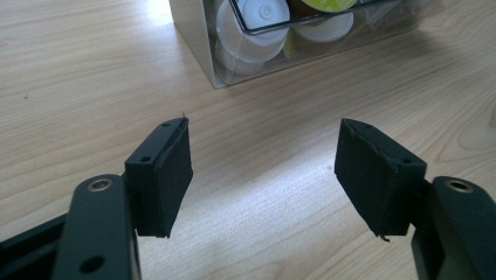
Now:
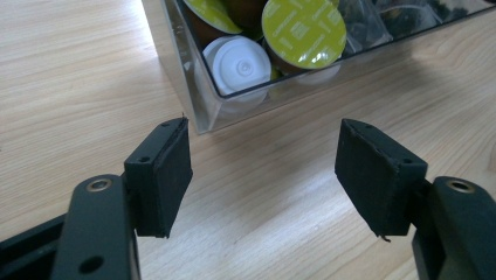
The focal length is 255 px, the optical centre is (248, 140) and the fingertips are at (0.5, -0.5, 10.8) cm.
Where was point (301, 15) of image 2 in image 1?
out of view
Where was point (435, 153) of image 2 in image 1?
[440, 111]
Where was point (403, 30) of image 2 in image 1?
out of view
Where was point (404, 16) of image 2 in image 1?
out of view
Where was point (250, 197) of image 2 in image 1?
[265, 142]
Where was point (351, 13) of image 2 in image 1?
out of view
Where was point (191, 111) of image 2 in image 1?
[209, 64]
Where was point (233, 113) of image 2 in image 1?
[250, 64]
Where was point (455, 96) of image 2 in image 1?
[460, 63]
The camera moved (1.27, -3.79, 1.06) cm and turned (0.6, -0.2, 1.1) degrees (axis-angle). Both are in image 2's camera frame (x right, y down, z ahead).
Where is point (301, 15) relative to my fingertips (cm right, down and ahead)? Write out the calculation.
In image 1: out of view, so can't triangulate
Depth by eye ~ 14.9 cm
Right of the camera = (x - centre x) * depth / focal length = (301 - 248) * 14.9 / 255 = 3.1 cm
Down from the camera = (y - centre y) * depth / focal length = (15 - 140) * 14.9 / 255 = -7.3 cm
From the fingertips = (right, down, depth) - fingertips = (3.1, -7.3, 14.9) - (0.5, -0.5, 10.8) = (2.6, -6.8, 4.1) cm
Between the fingers? no
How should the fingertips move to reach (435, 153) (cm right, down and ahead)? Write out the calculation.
In image 1: (440, 111)
Lens distortion: small
With the camera's turn undone = (440, 111) rotated by (-0.6, 0.2, -1.1) degrees = (441, 110)
Disparity in y = 110 - 153 = -43 px
Pixels from centre = 110 - 140 = -30 px
Depth = (focal length * move down - pixels from centre * move ahead) / disparity = (255 * (-3.79) - (-30) * 1.06) / (-43) = (-966.45 - (-31.8)) / (-43) = -934.65 / (-43) = 21.7 cm
Right of the camera ~ 16.2 cm
Down from the camera ~ 1.1 cm
From the fingertips = (right, down, depth) - fingertips = (16.2, 1.1, 21.7) - (0.5, -0.5, 10.8) = (15.7, 1.6, 10.9) cm
Between the fingers? no
